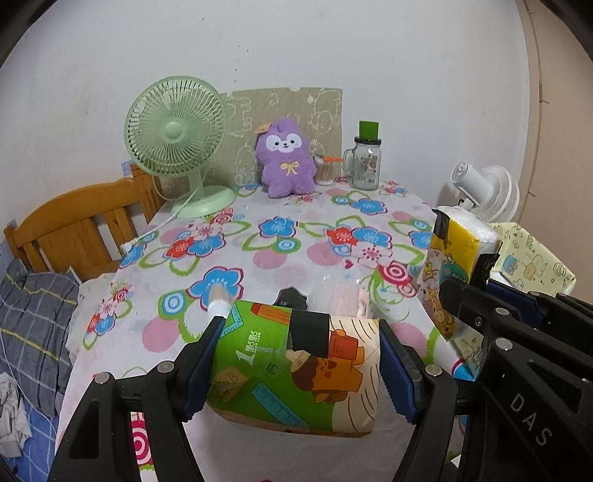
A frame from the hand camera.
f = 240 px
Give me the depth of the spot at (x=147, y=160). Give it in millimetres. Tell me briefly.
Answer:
395 mm from the camera.
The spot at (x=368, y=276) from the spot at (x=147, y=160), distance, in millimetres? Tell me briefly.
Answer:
Somewhere around 464 mm.
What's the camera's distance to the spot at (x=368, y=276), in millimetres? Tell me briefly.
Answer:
Approximately 322 mm.
